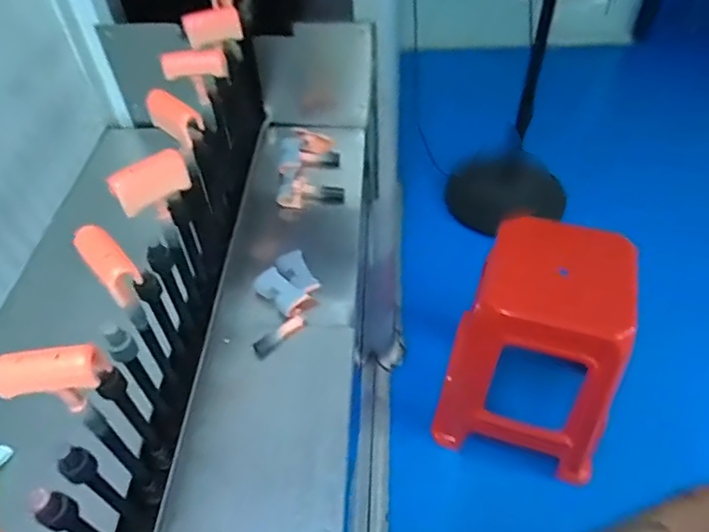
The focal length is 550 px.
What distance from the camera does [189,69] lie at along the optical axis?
70.8 centimetres

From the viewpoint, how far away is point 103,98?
1.034 m

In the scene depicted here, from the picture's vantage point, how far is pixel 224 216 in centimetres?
83.1

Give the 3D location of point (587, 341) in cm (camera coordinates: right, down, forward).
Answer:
(45.2, 14.6, 107.8)

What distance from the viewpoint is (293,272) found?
2.543 ft

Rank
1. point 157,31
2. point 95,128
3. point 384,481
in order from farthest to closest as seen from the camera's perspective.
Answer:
point 384,481
point 95,128
point 157,31

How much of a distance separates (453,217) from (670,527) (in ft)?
5.447

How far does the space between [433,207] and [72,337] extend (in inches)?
50.30

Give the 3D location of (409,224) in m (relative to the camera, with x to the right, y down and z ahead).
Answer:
(0.179, -0.135, 1.808)

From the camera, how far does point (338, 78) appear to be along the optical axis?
1.001m

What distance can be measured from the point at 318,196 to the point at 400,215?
85.9 cm

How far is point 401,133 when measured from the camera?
175.0 cm

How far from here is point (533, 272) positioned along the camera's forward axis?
1.208m

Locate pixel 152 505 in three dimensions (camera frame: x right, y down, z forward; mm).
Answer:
(-216, 255, 591)

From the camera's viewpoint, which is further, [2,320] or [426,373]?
[426,373]

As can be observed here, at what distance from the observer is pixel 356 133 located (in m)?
1.062

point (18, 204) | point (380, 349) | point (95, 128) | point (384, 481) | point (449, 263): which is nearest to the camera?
point (18, 204)

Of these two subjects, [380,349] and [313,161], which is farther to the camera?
[380,349]

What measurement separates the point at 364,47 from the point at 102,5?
433 mm

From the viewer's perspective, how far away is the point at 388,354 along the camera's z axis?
5.562ft

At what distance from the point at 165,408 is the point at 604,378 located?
0.884m

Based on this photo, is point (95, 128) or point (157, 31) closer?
point (157, 31)

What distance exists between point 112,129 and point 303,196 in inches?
17.59
